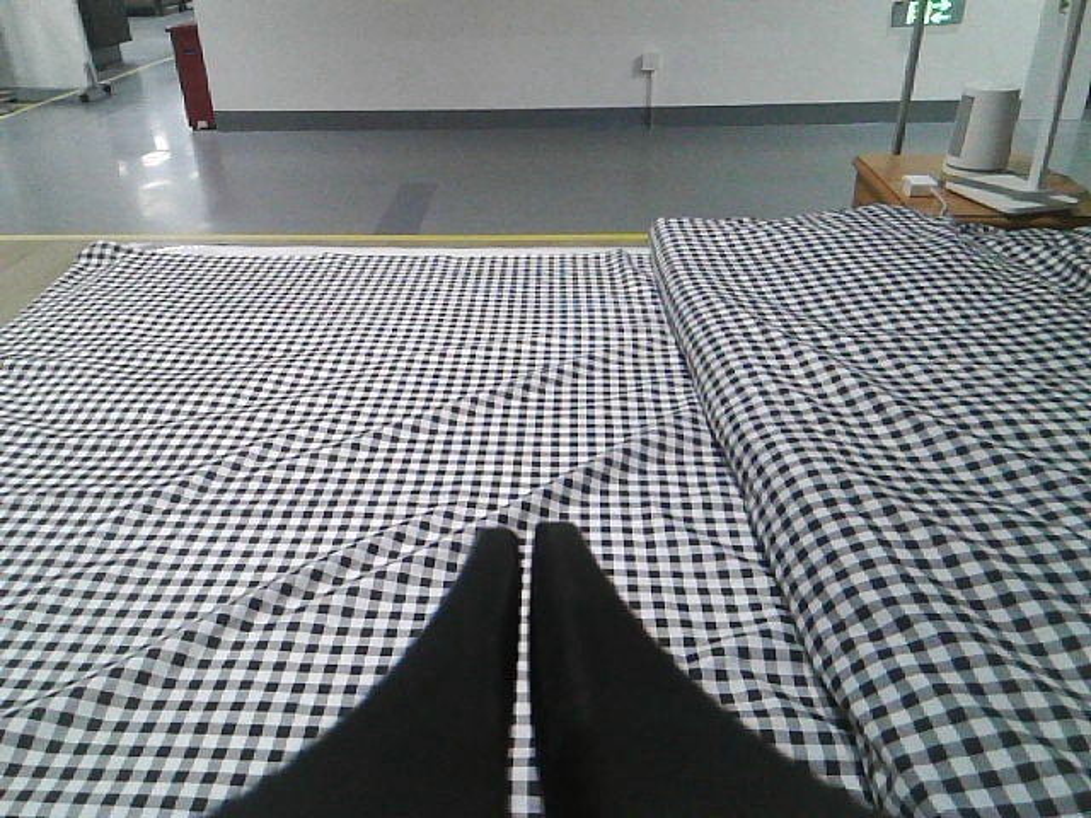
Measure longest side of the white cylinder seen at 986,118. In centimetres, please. 18.3 cm.
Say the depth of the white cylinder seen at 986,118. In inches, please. 71.5 in.
